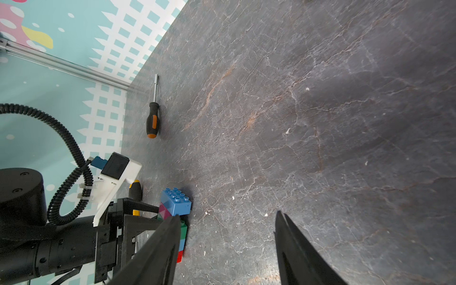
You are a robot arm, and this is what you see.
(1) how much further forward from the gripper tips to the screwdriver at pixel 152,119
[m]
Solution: 0.341 metres
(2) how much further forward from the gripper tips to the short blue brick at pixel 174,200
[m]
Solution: 0.142 metres
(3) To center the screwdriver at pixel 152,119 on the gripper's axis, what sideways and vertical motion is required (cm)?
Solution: left by 19.7 centimetres, down by 6.2 centimetres
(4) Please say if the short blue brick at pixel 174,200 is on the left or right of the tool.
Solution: left
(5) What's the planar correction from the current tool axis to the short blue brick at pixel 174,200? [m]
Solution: left by 0.089 metres, down by 0.128 metres
